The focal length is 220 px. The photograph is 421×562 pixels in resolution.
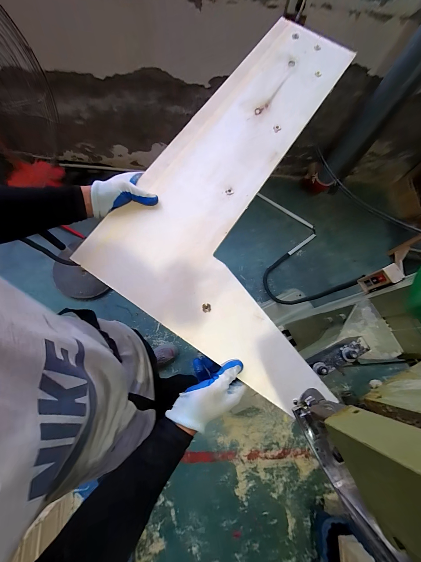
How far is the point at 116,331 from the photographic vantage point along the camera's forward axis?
22.32 inches

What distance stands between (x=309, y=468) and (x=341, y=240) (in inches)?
56.25

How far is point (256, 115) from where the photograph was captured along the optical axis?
52.0 centimetres

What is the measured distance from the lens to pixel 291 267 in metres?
1.563

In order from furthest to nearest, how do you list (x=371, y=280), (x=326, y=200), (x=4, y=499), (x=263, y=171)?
(x=326, y=200)
(x=371, y=280)
(x=263, y=171)
(x=4, y=499)

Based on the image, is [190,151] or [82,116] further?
[82,116]

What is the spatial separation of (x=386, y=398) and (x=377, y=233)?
1.714 metres

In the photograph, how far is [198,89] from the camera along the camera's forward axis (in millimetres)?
1238

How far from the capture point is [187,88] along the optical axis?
1229 millimetres

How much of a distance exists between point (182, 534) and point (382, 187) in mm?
2655

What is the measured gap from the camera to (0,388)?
0.614 ft

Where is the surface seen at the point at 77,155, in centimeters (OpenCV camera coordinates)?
(-99.9, -93.8, 168.2)

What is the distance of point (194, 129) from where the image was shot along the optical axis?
50.2 cm

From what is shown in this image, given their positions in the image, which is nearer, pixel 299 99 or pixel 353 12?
pixel 299 99

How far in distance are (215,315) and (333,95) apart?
1503 millimetres

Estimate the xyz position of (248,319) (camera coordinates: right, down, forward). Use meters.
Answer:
(0.070, 0.070, 0.414)

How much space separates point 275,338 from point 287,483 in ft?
4.169

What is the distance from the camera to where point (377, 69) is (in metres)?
1.120

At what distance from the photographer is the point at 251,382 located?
15.18 inches

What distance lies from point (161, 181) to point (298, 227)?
4.510 feet

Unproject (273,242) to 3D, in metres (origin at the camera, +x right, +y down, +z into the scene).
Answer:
(0.455, -0.280, 1.619)

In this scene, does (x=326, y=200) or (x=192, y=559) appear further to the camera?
(x=326, y=200)

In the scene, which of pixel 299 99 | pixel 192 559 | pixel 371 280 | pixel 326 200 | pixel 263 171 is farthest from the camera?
pixel 326 200
